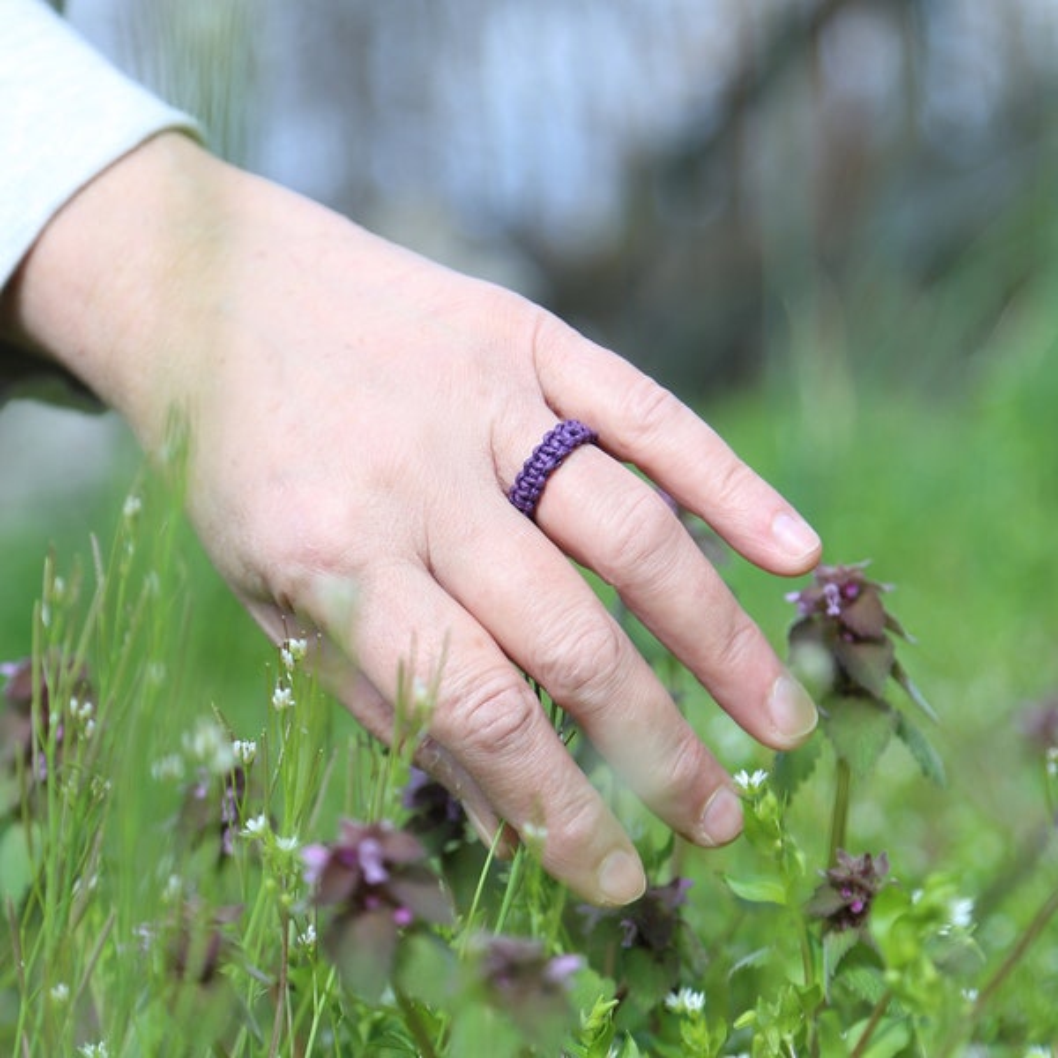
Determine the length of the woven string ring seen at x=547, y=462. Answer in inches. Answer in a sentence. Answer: It's 0.7 inches long.
